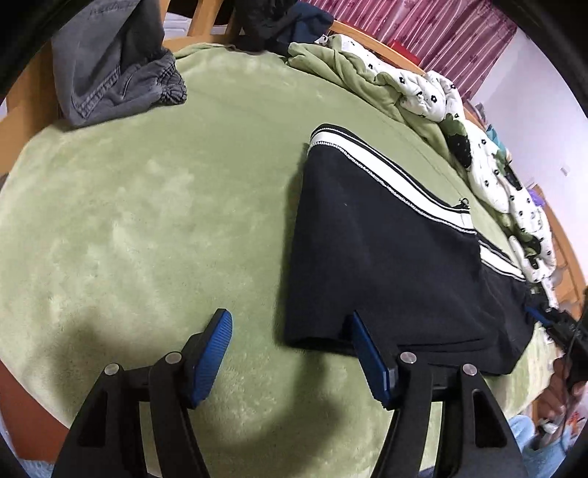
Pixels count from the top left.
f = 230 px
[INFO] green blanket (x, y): (147, 220)
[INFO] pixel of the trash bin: Not in view.
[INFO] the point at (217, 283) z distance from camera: 13.1 cm.
